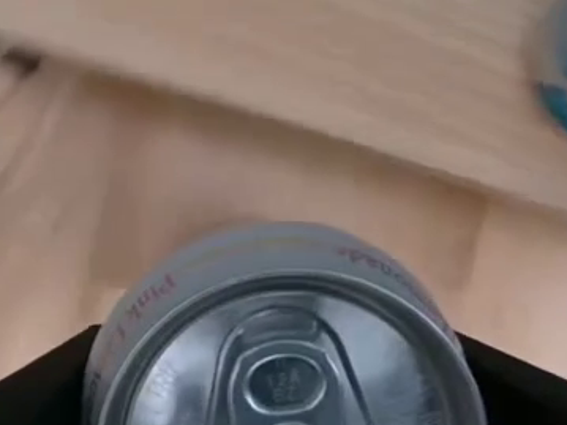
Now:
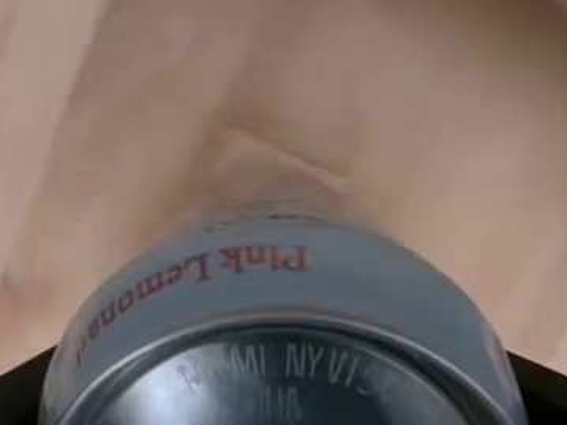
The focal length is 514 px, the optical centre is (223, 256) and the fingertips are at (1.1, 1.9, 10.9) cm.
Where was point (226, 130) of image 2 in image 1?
[94, 281]
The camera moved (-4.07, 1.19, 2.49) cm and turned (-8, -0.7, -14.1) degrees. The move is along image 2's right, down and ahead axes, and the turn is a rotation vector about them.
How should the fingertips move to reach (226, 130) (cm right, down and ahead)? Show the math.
In image 1: (94, 281)
Lens distortion: small
With the camera's turn undone = (94, 281) rotated by (8, 0.7, 14.1) degrees = (106, 178)
Parallax in x = 106 - 226 = -120 px
Pixels from centre = 106 - 223 = -117 px
Depth = (focal length * move right - pixels from centre * move ahead) / parallax = (514 * (-4.07) - (-117) * 2.49) / (-120) = (-2091.98 - (-291.33)) / (-120) = -1800.65 / (-120) = 15.0 cm
Right of the camera = (x - centre x) * depth / focal length = (226 - 223) * 15.0 / 514 = 0.1 cm
Down from the camera = (y - centre y) * depth / focal length = (130 - 256) * 15.0 / 514 = -3.7 cm
From the fingertips = (right, down, depth) - fingertips = (0.1, -3.7, 15.0) - (1.1, 1.9, 10.9) = (-1.0, -5.6, 4.1) cm
Between the fingers? no
